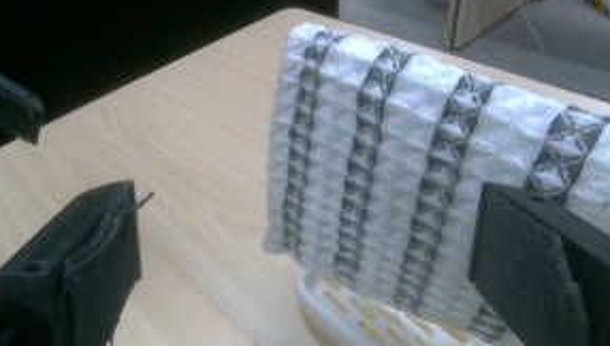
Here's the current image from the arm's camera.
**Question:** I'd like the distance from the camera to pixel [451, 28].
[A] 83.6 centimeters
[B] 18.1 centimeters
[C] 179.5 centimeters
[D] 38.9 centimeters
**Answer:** C

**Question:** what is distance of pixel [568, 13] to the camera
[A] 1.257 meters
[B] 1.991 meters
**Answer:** B

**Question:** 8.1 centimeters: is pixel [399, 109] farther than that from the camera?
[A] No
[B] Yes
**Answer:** B

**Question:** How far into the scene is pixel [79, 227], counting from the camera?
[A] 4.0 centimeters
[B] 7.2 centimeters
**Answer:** B

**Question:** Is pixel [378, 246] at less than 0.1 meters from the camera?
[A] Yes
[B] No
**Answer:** B

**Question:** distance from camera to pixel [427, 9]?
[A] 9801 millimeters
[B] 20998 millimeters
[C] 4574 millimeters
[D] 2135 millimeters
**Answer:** D

